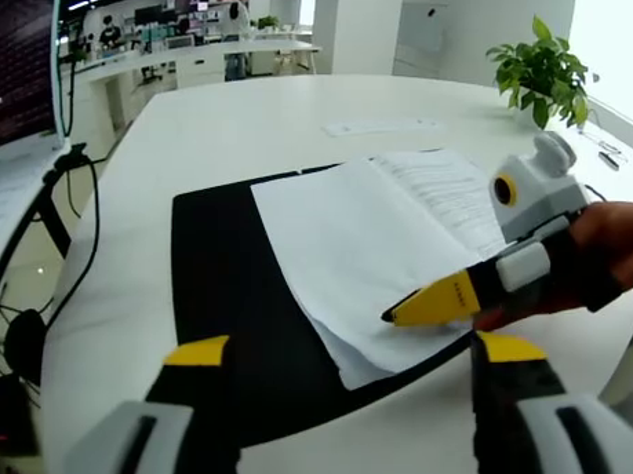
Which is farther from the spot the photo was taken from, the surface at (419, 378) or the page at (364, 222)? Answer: In this photo, of the surface at (419, 378) and the page at (364, 222), the more distant one is the page at (364, 222).
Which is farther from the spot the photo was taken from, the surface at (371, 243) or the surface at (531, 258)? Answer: In this photo, of the surface at (371, 243) and the surface at (531, 258), the more distant one is the surface at (371, 243).
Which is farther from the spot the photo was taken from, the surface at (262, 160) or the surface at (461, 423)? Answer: In this photo, of the surface at (262, 160) and the surface at (461, 423), the more distant one is the surface at (262, 160).
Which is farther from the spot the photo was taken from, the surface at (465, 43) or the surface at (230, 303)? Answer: In this photo, of the surface at (465, 43) and the surface at (230, 303), the more distant one is the surface at (465, 43).
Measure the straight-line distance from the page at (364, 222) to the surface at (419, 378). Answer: The page at (364, 222) and the surface at (419, 378) sit about 18.6 cm from each other.
